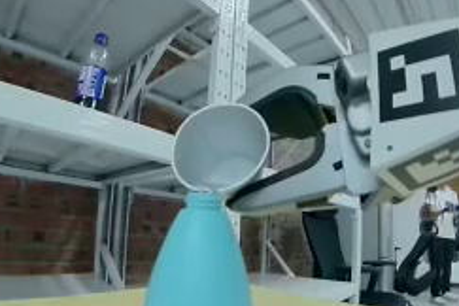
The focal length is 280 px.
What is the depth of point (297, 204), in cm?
21.0
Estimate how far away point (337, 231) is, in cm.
200.7
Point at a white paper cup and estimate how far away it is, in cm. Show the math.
Position in the image: (223, 142)
Opposite edges: (174, 149), (267, 149)
Span in the image = 267 - 174 = 93 px
True span ≈ 7.3 cm
Depth = focal length * true span / span in the image = 280 * 7.3 / 93 = 22.0 cm
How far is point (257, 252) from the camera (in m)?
1.787
